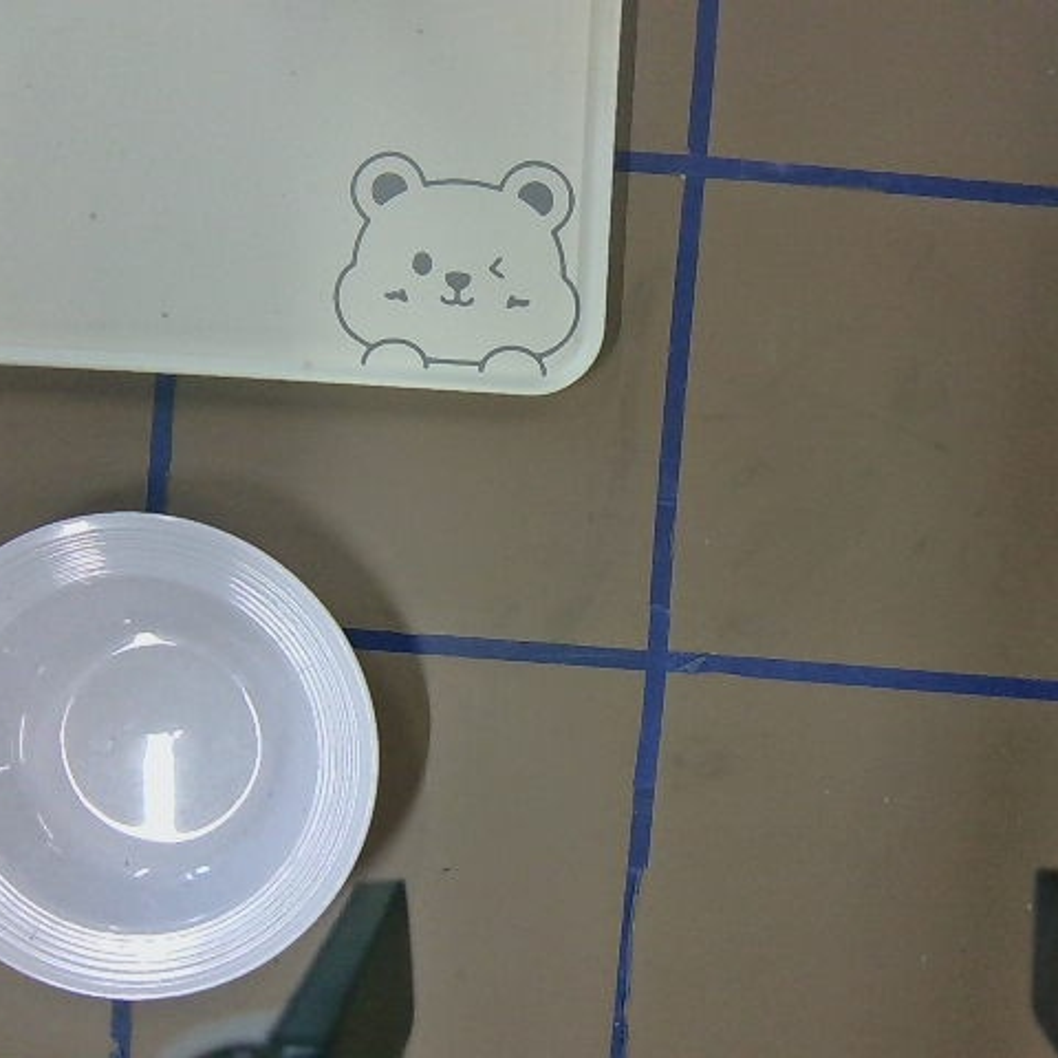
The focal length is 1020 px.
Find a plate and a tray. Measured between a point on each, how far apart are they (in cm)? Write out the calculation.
Plate: pixel (157, 750), depth: about 49.0 cm
Tray: pixel (318, 192), depth: about 48.6 cm
Offset across the image: about 27.9 cm
Depth offset = 49.0 - 48.6 = 0.4 cm
Total distance = sqrt(offset across the image^2 + depth offset^2) = sqrt(27.9^2 + 0.4^2) = 27.9 cm
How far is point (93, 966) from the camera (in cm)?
47.3
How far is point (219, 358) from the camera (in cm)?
48.8
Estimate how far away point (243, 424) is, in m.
0.490
